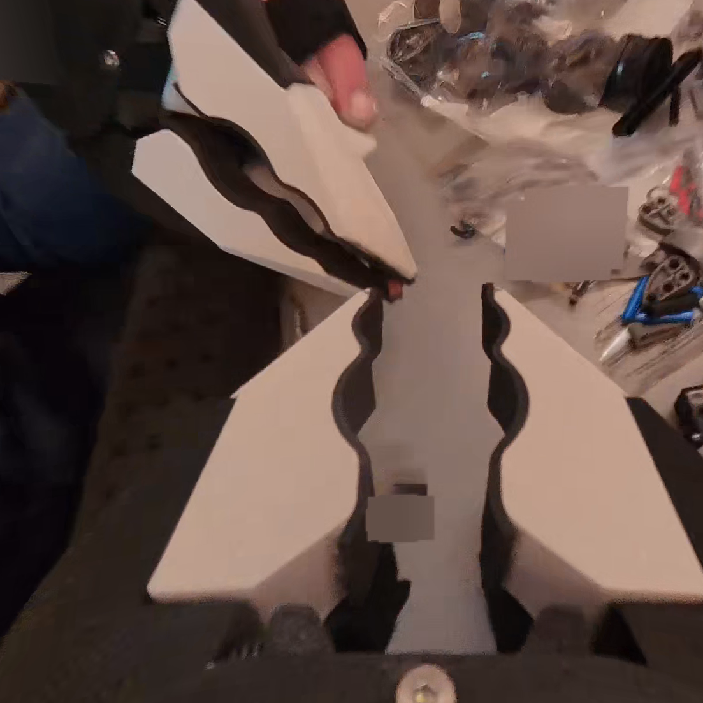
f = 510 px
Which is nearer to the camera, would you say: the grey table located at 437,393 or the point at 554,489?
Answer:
the point at 554,489
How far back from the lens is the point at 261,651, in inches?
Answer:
2.7 inches
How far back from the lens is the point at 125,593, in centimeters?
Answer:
6.8 centimeters
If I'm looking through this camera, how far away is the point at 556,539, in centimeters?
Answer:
6.6 centimeters
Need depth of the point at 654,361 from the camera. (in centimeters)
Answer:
20.8 centimeters
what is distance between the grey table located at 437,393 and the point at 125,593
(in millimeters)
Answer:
191 millimeters
